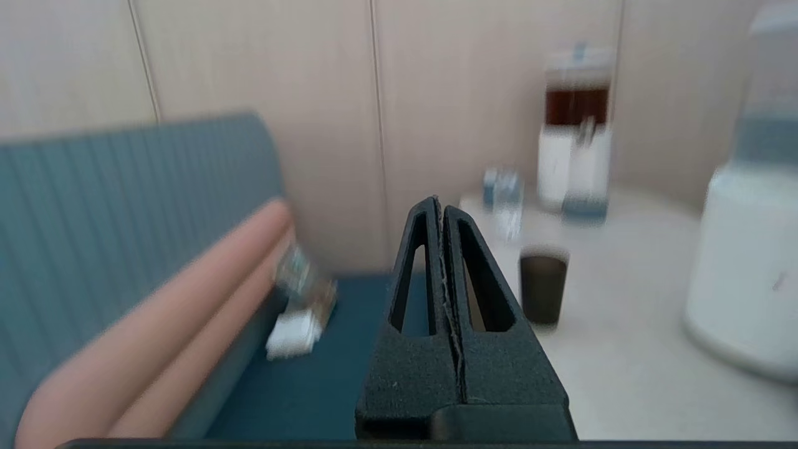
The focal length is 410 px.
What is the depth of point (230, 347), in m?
1.037
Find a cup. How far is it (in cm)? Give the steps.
Pixel: (543, 287)
Endpoints: (520, 283), (564, 290)
Size in pixels = √((564 − 520)² + (290 − 283)²) = 45 px
Physical size ≈ 6.8 cm
Distance = focal length × physical size / size in pixels = 410 × 6.8 / 45 = 62.0 cm
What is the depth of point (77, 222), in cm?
61.3
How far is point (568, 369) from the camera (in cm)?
57.7
